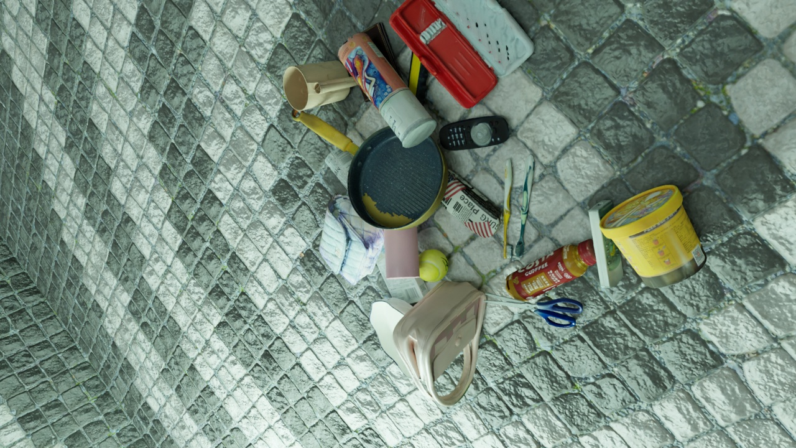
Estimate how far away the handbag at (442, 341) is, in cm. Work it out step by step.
Opposite edges: (442, 281), (443, 406)
True span ≈ 24.1 cm
Apparent span = √((443 - 442)² + (406 - 281)²) = 125 px
Focal length ≈ 570 px
Distance = focal length × true span / apparent span = 570 × 24.1 / 125 = 109.9 cm
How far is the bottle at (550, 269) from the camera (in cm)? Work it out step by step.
Opposite edges: (507, 290), (594, 250)
True span ≈ 16.5 cm
Apparent span = √((594 - 507)² + (290 - 250)²) = 96 px
Distance = focal length × true span / apparent span = 570 × 16.5 / 96 = 98.0 cm
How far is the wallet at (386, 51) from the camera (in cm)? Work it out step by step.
Opposite edges: (371, 26), (369, 100)
True span ≈ 14.1 cm
Apparent span = √((371 - 369)² + (100 - 26)²) = 74 px
Distance = focal length × true span / apparent span = 570 × 14.1 / 74 = 108.6 cm
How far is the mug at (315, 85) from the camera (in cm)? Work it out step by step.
Opposite edges: (284, 92), (353, 78)
True span ≈ 13.5 cm
Apparent span = √((353 - 284)² + (92 - 78)²) = 70 px
Distance = focal length × true span / apparent span = 570 × 13.5 / 70 = 109.9 cm
